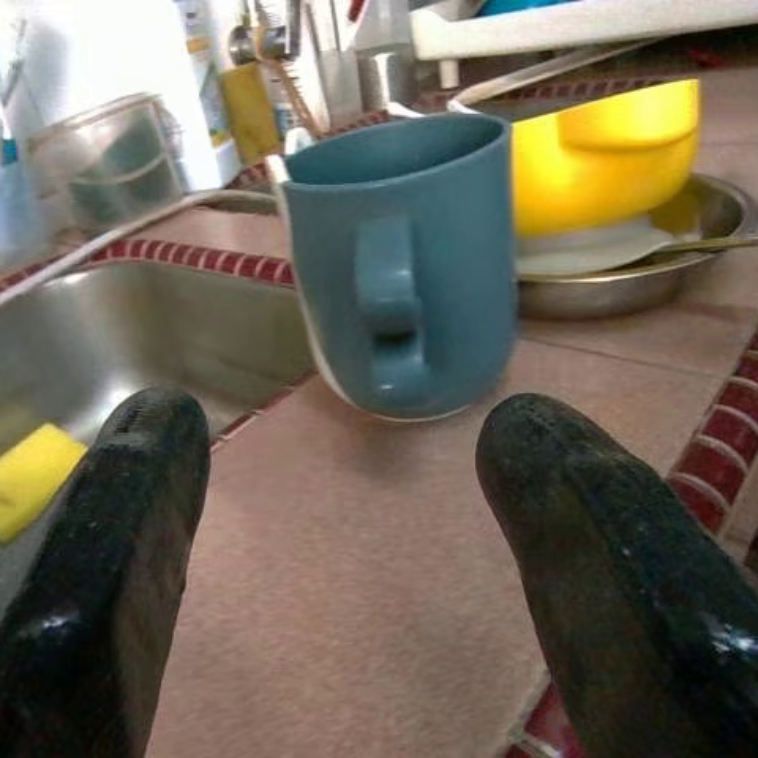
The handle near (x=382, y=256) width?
0.6 in
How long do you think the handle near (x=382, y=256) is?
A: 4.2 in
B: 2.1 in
B
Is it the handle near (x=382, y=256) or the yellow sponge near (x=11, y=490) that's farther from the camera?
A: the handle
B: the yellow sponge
B
